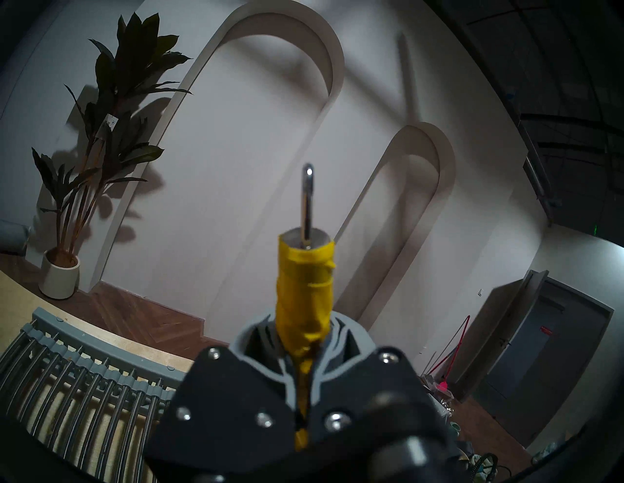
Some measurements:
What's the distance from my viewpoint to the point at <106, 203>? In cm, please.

117.8cm.

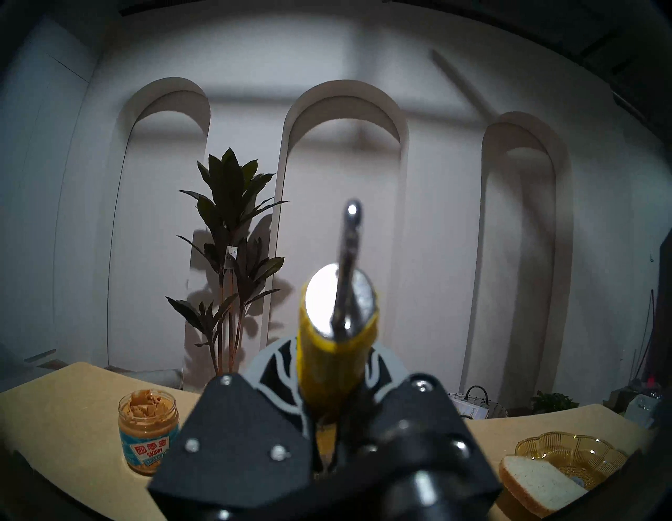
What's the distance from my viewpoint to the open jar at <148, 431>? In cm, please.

23.9cm.

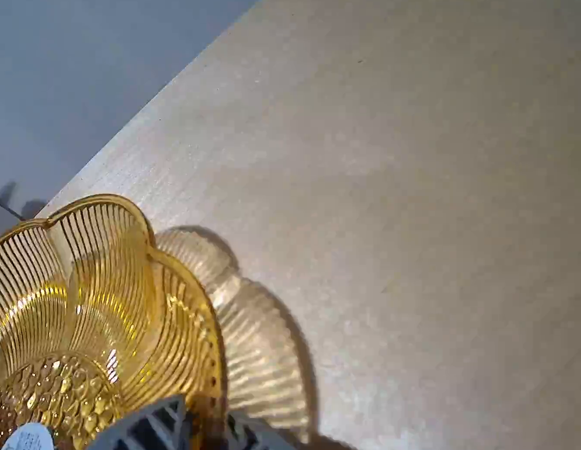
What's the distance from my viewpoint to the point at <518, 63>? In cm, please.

14.0cm.

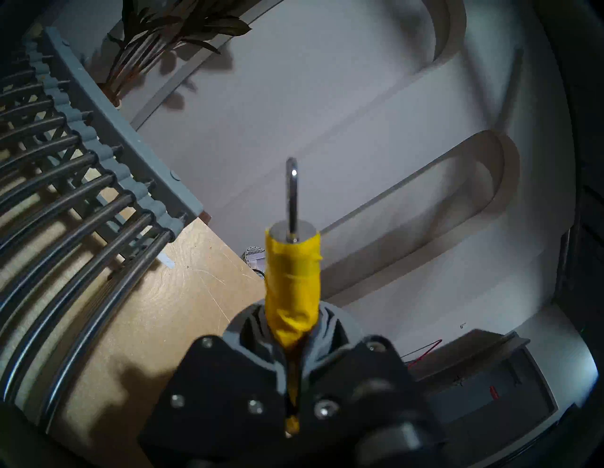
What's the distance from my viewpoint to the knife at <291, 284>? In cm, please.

7.6cm.

